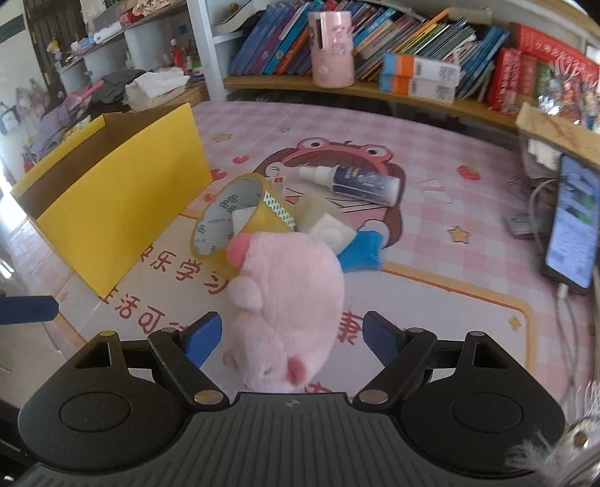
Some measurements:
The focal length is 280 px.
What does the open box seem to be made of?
It seems to be made of cardboard.
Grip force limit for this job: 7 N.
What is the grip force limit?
The grip force limit is 7 N.
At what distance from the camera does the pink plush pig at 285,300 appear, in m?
0.147 m
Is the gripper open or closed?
The gripper is open.
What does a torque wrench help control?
How tightly a bolt is turned.
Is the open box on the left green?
No, it's yellow.
